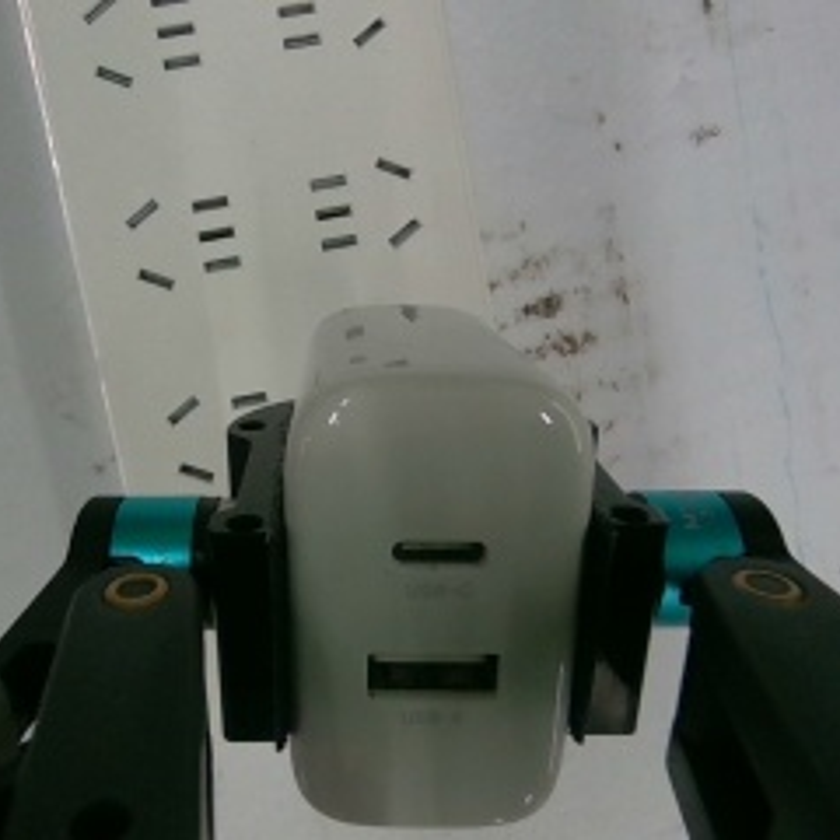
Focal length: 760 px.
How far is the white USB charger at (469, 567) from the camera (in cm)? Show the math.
True size ≈ 2.9 cm
Endpoints: (292, 567), (579, 567)
Size in the image = 579 - 292 = 287 px
Distance from the camera = focal length × true size / size in the image = 760 × 2.9 / 287 = 7.7 cm
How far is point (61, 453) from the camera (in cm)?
19.1
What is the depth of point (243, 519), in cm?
7.9
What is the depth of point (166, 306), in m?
0.161
